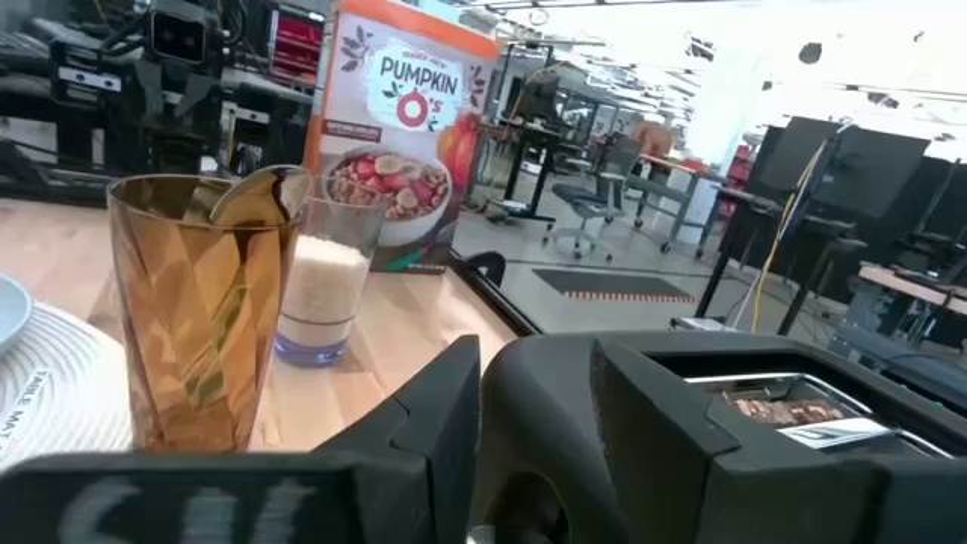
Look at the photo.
Input: To find the amber cup in a copy of this photo flipped top-to-bottom, should you look on the left or right?
Output: left
Input: Should a person facing the camera turn right to look at the amber cup?
Output: yes
